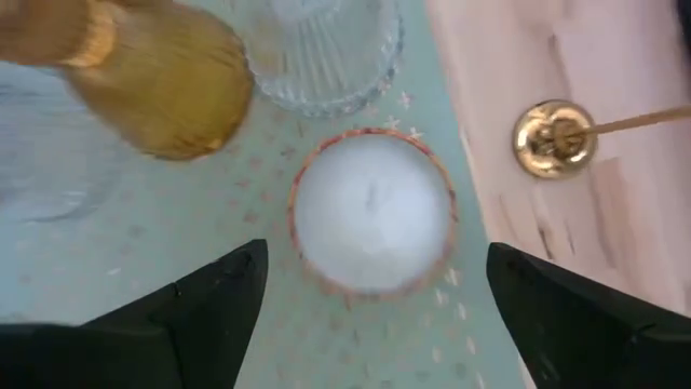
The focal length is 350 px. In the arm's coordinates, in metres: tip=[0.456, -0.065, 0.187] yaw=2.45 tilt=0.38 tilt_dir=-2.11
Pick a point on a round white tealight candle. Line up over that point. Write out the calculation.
Round white tealight candle: pixel (371, 212)
Where the gripper would land: (378, 251)
Offset right in the image: about -0.002 m
Offset up in the image: about 0.014 m
Image right, in the arm's axes = (cos(yaw), sin(yaw)) = (cos(2.45), sin(2.45)) = (-0.770, 0.638)
Image up, in the arm's axes = (-sin(yaw), cos(yaw)) = (-0.638, -0.770)
Move = offset right * image right + offset up * image up = -0.002 * (-0.770, 0.638) + 0.014 * (-0.638, -0.770) = (-0.007, -0.012) m
New position = tip + move = (0.456, -0.065) + (-0.007, -0.012) = (0.449, -0.077) m
Distance to move = sqrt((-0.007)^2 + (-0.012)^2) = 0.014 m
Lined up already (within 0.02 m)? 0.014 < 0.02, so yes
